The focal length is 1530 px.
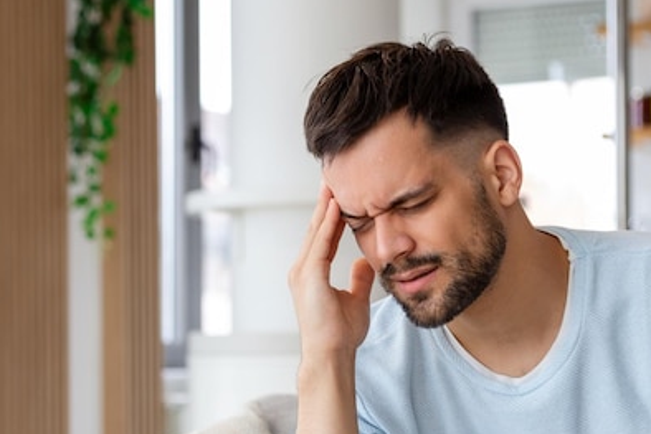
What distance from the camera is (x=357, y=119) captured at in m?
1.75

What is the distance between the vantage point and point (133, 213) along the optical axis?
185 inches

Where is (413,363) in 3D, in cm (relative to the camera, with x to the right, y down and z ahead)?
(11, 18, 187)

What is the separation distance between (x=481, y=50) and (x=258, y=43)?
3.60 m

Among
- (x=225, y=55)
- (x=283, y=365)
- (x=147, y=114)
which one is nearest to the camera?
(x=283, y=365)

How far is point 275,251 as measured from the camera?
4034 millimetres

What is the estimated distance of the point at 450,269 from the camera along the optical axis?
5.69ft

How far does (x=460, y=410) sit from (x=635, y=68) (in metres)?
5.42

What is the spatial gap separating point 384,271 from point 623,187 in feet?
10.4

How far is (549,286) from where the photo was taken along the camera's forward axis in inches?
71.7

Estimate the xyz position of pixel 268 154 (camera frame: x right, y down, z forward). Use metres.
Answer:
(-0.15, -0.17, 4.05)

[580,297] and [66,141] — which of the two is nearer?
[580,297]

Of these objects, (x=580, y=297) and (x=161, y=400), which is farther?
(x=161, y=400)

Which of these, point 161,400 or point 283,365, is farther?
point 161,400

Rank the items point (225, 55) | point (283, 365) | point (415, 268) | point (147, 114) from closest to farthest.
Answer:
point (415, 268), point (283, 365), point (147, 114), point (225, 55)

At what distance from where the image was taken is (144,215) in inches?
187

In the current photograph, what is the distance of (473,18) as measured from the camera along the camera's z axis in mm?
7490

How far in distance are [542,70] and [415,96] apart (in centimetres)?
565

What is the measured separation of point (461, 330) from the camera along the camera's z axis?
1.85m

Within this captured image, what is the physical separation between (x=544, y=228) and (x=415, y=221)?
9.8 inches

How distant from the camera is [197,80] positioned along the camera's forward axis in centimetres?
630

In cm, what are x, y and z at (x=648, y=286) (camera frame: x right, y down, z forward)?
(38, 8, 178)

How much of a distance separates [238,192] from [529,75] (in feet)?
11.8
